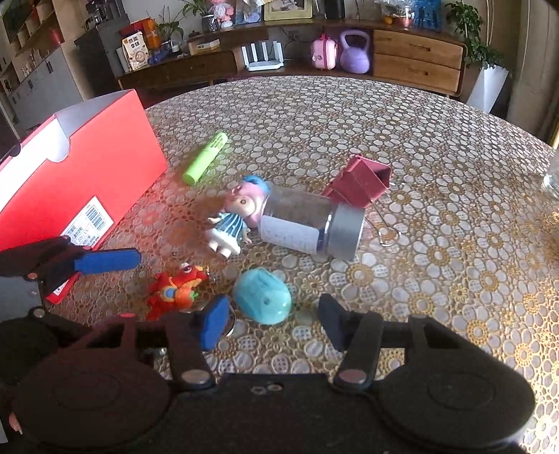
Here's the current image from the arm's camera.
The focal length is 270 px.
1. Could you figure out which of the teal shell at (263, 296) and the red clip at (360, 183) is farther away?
red clip
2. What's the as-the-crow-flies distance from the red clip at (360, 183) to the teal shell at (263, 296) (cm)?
10.1
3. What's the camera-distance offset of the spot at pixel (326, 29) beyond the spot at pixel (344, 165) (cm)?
98.1
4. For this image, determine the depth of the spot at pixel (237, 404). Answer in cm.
4.8
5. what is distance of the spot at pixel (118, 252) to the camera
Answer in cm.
18.3
